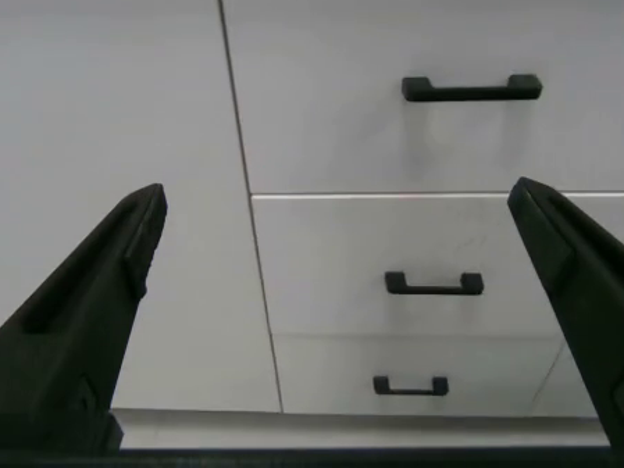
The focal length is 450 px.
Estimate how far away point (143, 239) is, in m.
0.110
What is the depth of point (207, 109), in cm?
37.9
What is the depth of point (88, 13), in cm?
33.3
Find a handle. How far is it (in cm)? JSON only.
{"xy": [524, 85], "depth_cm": 34.5}
